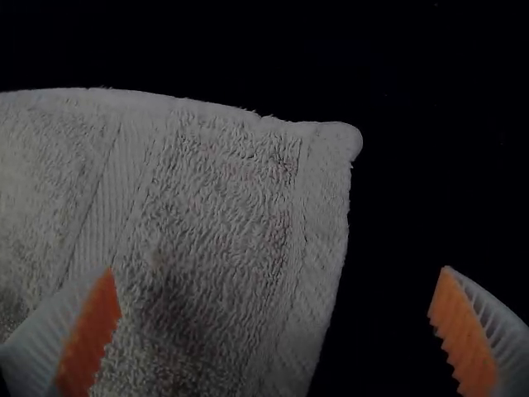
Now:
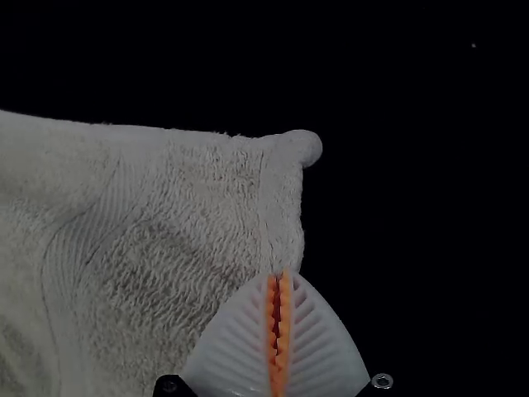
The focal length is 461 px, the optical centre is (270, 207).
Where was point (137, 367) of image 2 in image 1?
out of view
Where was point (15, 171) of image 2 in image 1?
out of view
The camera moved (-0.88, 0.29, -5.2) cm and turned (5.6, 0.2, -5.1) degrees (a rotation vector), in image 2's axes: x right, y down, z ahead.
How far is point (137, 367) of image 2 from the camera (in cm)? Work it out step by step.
Same point in image 1: out of view, so can't triangulate
Estimated depth ≈ 13.6 cm
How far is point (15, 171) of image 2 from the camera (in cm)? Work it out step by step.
Same point in image 1: out of view, so can't triangulate
Estimated depth ≈ 16.9 cm
